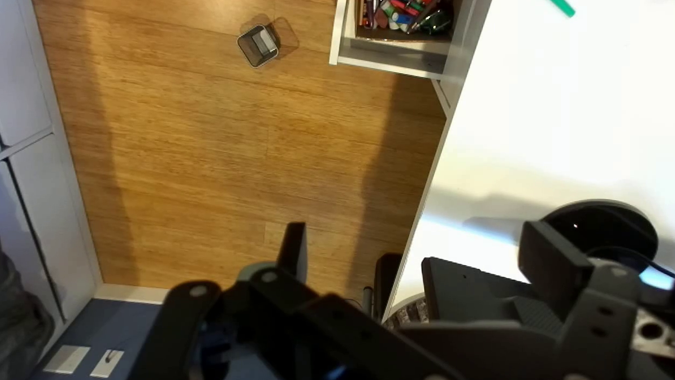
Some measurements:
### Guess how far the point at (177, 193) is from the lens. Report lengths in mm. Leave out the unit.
1542

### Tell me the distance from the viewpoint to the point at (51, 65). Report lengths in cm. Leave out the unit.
131.2

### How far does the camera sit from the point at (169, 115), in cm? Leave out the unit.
137.5

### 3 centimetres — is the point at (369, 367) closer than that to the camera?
No.

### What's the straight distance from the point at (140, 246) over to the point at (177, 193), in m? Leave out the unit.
0.351

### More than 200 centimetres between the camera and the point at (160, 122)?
No.

